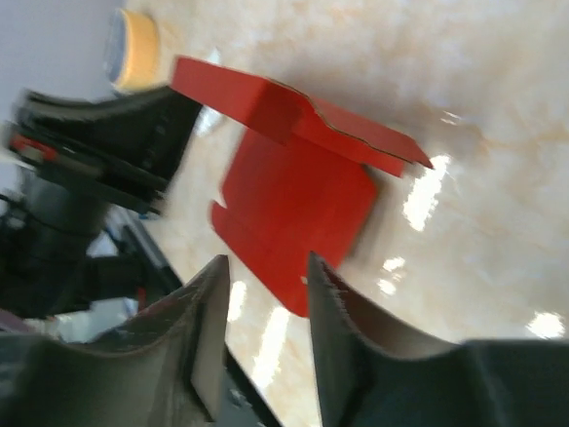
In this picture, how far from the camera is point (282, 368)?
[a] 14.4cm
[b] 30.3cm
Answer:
b
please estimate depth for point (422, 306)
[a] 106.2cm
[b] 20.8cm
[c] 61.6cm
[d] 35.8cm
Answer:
b
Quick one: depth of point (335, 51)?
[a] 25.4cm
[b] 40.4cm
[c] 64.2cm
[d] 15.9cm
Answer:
a
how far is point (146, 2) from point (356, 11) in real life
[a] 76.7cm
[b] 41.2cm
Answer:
b
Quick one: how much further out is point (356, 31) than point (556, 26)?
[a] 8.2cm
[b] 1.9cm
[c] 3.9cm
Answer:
a
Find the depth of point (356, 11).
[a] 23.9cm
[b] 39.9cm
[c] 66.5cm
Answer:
a
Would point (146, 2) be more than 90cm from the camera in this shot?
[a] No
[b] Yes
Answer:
a
